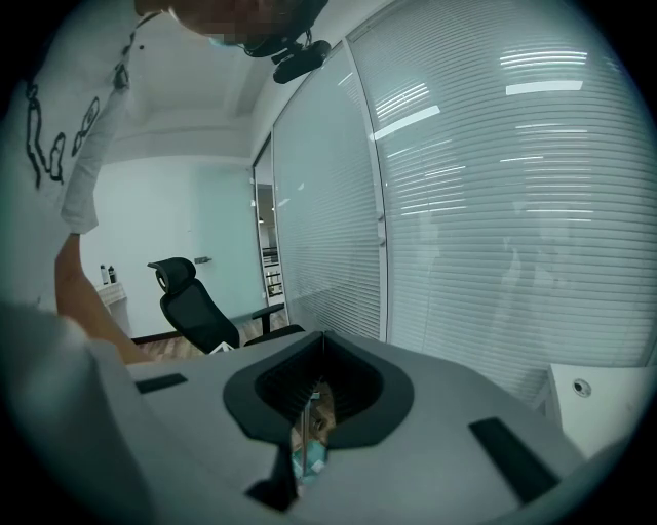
Operator: What depth does the camera see point (443, 344) at in inches?
Robot: 17.1 inches
Operator: Along the viewing direction, how far away is point (313, 248) in inches?
Robot: 38.4 inches
Operator: the camera and point (271, 240) less than 200 inches apart? Write 1 for yes and 0 for no.
Robot: 1
Operator: How far back from the lens is point (415, 206) in inches?
Robot: 18.5 inches
